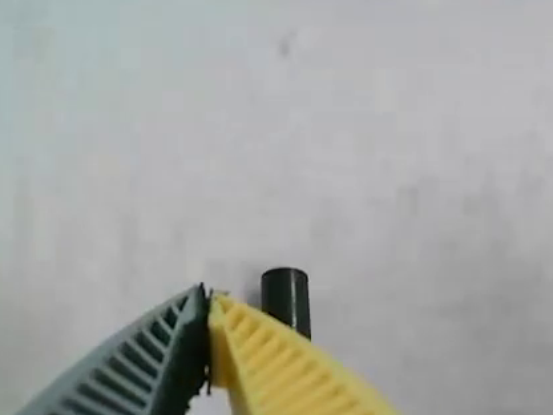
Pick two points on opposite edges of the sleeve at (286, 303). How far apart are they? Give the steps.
True size ≈ 1.8 cm
Edges: (261, 303), (309, 303)
Size in the image = 309 − 261 = 48 px
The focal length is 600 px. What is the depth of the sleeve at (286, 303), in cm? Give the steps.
Depth = focal length × true size ÷ size in the image = 600 × 1.8 ÷ 48 = 22.5 cm
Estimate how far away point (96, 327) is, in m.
0.231
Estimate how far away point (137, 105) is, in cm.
29.6
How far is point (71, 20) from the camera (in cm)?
33.3
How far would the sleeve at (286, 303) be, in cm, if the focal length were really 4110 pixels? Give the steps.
Depth = focal length × true size ÷ size in the image = 4110 × 1.8 ÷ 48 = 154.1 cm
